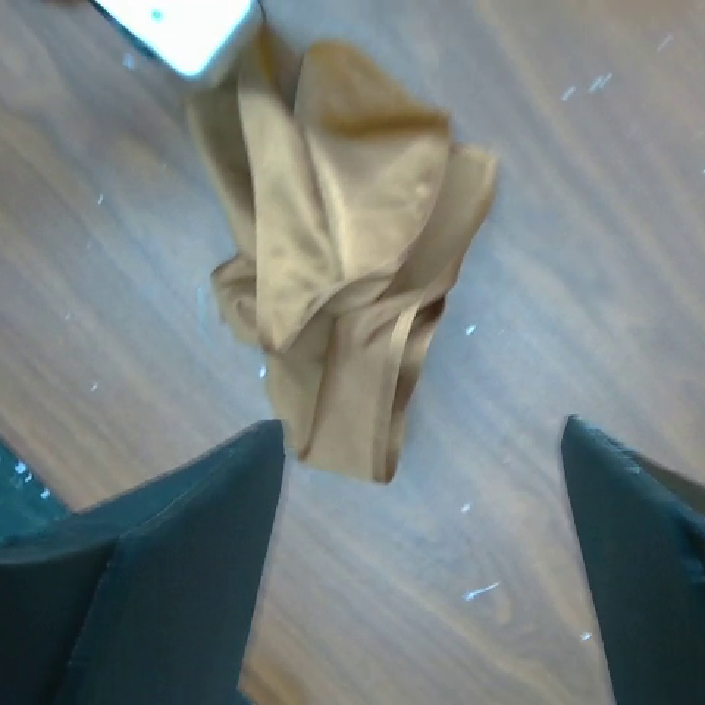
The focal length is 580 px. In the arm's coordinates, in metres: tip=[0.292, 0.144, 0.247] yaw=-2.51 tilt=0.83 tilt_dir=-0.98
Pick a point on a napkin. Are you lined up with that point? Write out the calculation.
Napkin: pixel (342, 250)
Where the gripper would land if lowered straight down: (410, 378)
Error right in the image ≈ -0.036 m
Error up in the image ≈ 0.070 m
Image right, in the arm's axes = (cos(yaw), sin(yaw)) = (cos(-2.51), sin(-2.51)) = (-0.807, -0.590)
Image up, in the arm's axes = (-sin(yaw), cos(yaw)) = (0.590, -0.807)
Move = error right * image right + error up * image up = -0.036 * (-0.807, -0.590) + 0.070 * (0.590, -0.807) = (0.070, -0.035) m
Target = tip + move = (0.292, 0.144) + (0.070, -0.035) = (0.362, 0.109) m
Distance to move = sqrt(0.070^2 + (-0.035)^2) = 0.078 m
Lined up (within 0.02 m)? 0.078 >= 0.02, so no
